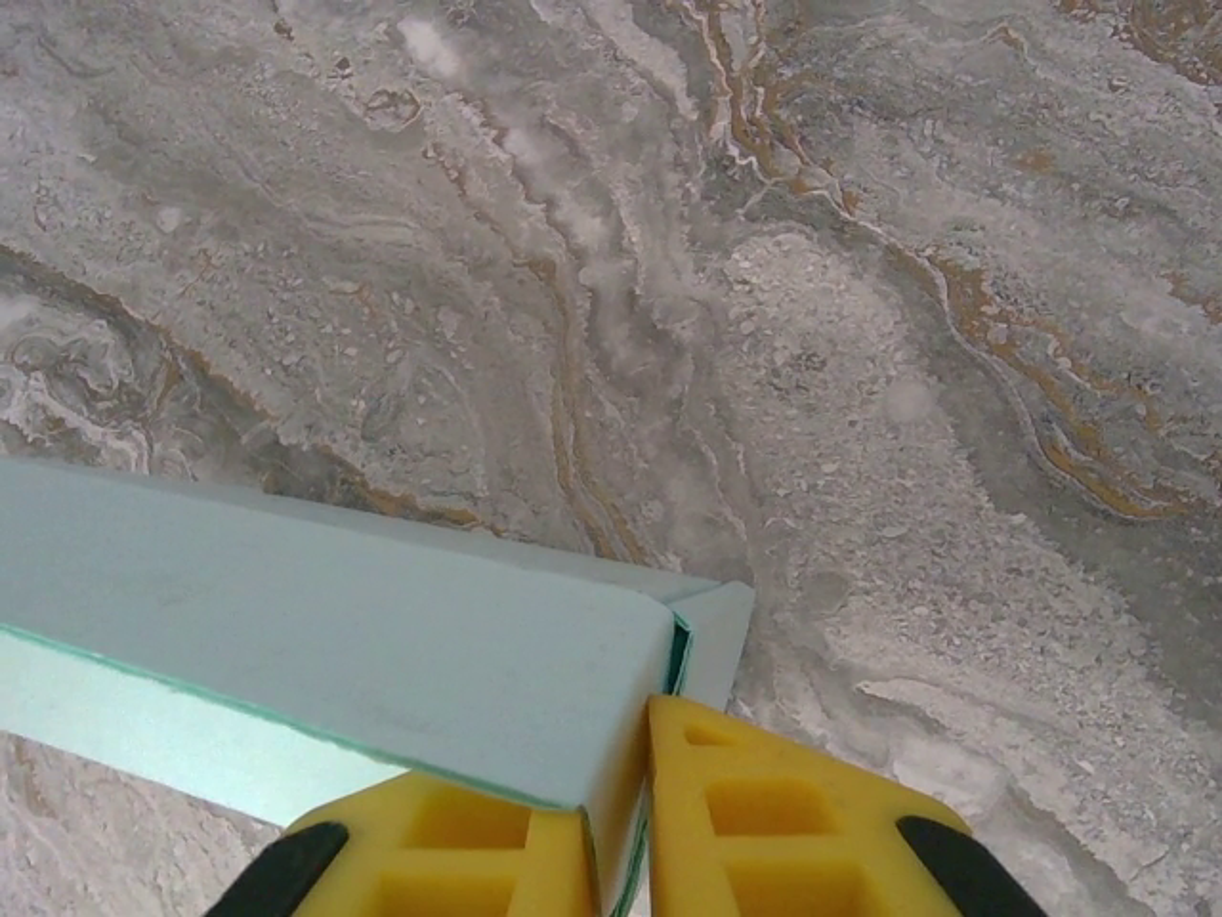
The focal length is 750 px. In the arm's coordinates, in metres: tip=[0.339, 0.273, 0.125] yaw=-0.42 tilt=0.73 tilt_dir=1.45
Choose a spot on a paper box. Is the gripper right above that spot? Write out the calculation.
Paper box: at (260, 654)
Going straight down, the gripper lands at: (622, 741)
Gap right in the picture ≈ -0.039 m
Gap up in the picture ≈ 0.011 m
Picture right, in the arm's axes = (cos(yaw), sin(yaw)) = (cos(-0.42), sin(-0.42)) = (0.913, -0.408)
Picture up, in the arm's axes = (-sin(yaw), cos(yaw)) = (0.408, 0.913)
Move = gap right · picture right + gap up · picture up = -0.039 · (0.913, -0.408) + 0.011 · (0.408, 0.913) = (-0.031, 0.026) m
New position = tip + move = (0.339, 0.273) + (-0.031, 0.026) = (0.308, 0.299) m
Length of the move = √((-0.031)² + 0.026²) = 0.040 m
Lined up (within 0.02 m)? 0.040 ≥ 0.02, so no
